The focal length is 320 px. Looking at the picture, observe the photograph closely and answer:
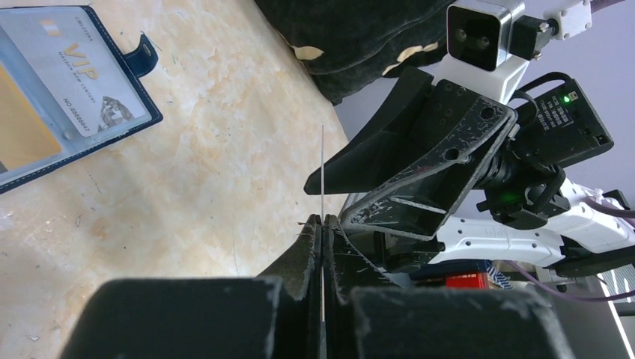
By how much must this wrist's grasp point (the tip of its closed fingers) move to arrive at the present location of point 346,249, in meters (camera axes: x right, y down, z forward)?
(0.007, 0.002, -0.050)

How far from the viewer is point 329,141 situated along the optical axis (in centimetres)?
62.1

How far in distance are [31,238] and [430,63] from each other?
617 mm

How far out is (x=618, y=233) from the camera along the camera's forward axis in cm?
39.6

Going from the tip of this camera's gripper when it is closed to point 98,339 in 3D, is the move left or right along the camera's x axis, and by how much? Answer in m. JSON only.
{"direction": "left", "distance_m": 0.021}

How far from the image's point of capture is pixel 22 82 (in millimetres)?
203

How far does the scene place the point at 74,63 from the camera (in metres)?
0.229

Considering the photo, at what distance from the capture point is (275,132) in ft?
1.523

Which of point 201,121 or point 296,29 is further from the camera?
point 296,29

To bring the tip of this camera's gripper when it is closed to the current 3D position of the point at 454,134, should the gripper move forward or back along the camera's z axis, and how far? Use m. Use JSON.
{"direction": "forward", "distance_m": 0.054}

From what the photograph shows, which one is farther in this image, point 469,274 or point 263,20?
point 469,274

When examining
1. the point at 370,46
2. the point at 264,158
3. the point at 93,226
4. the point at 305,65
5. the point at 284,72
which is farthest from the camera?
the point at 305,65

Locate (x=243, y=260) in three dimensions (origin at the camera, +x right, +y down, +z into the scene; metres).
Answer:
(-0.084, 0.087, 0.344)

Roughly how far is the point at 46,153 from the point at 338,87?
0.481 meters

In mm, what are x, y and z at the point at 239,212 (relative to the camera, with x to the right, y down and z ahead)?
(-92, 36, 359)

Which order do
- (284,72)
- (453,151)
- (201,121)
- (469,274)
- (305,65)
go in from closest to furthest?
1. (453,151)
2. (201,121)
3. (284,72)
4. (305,65)
5. (469,274)

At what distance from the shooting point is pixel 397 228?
0.216 m

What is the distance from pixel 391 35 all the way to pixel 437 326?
0.527 metres

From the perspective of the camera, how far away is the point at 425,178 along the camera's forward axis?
0.211 metres

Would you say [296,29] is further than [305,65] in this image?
No

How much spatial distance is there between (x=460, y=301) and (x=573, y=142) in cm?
28.0

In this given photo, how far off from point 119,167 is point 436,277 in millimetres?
759

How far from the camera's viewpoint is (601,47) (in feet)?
1.767

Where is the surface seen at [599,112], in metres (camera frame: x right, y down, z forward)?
(0.490, -0.118, 0.566)

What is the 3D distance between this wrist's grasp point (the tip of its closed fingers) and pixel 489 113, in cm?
12.9

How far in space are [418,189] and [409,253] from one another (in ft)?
0.849

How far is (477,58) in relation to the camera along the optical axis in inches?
8.81
